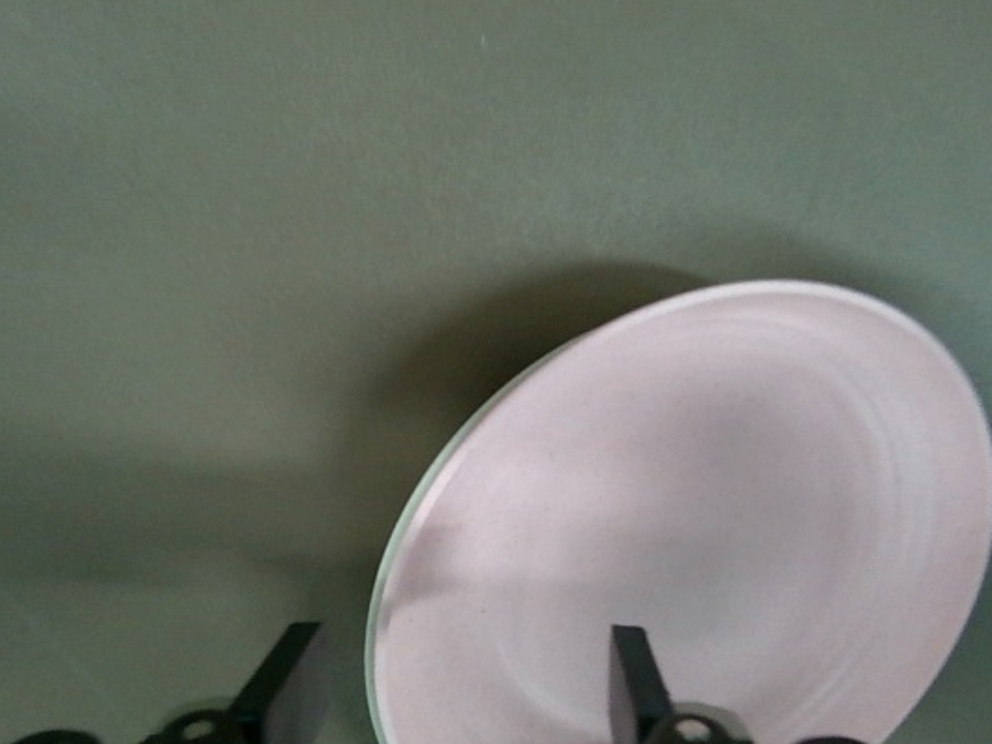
How far left or right of the fingertips is the pale pink plate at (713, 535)?
right 7.2 centimetres
how far is the pale pink plate in front of gripper along the direction its pointing
6.0 centimetres
Is moving up or moving down in the wrist cam view what aims the gripper at the pale pink plate?
up
